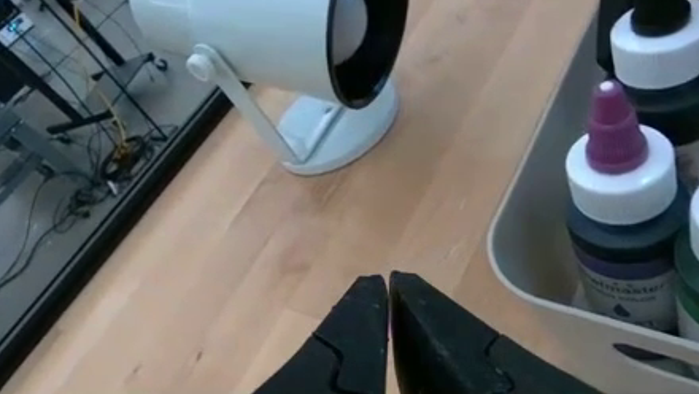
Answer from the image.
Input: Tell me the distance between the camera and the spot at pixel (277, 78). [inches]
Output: 11.7 in
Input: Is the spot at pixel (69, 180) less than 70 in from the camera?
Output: nope
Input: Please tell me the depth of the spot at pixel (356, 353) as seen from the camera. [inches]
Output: 2.8 in
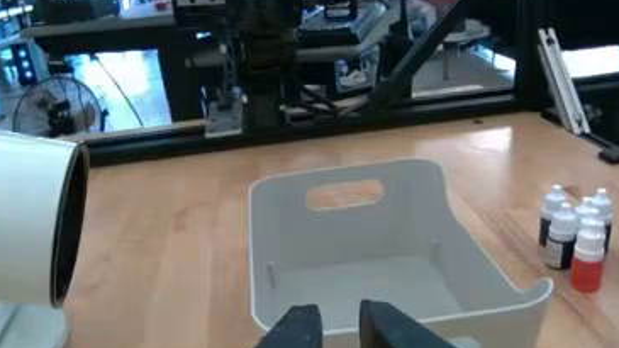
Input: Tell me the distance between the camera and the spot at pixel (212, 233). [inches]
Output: 20.2 in
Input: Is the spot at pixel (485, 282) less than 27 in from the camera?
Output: yep
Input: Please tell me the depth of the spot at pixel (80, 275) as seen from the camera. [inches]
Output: 18.0 in
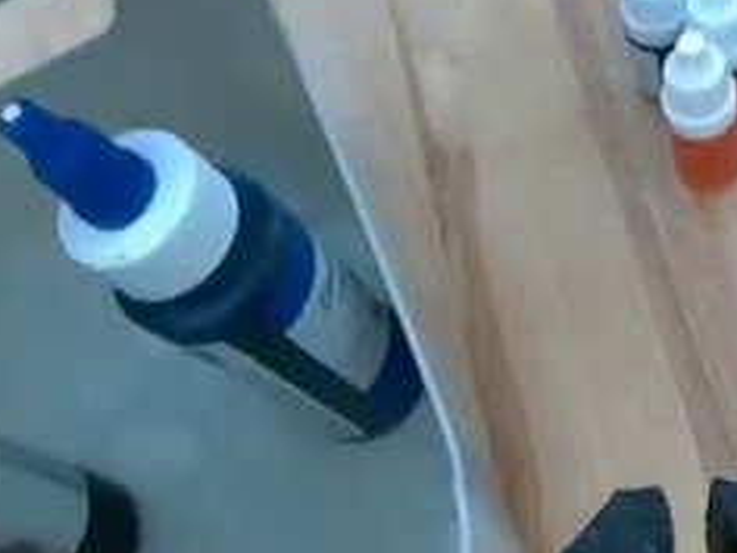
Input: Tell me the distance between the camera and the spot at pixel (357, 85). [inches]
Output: 12.2 in
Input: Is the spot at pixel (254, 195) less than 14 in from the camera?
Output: yep
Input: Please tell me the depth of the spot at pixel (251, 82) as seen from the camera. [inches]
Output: 11.4 in
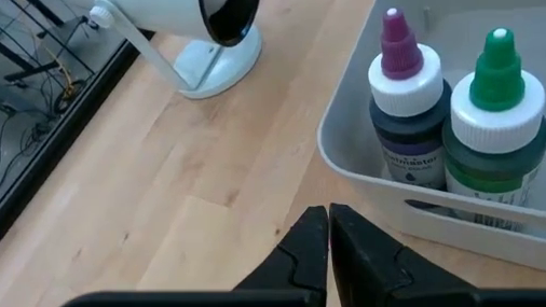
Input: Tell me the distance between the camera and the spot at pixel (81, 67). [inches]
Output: 104.3 in
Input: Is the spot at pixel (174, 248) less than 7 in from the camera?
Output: nope
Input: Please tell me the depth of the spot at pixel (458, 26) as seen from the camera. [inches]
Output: 10.0 in
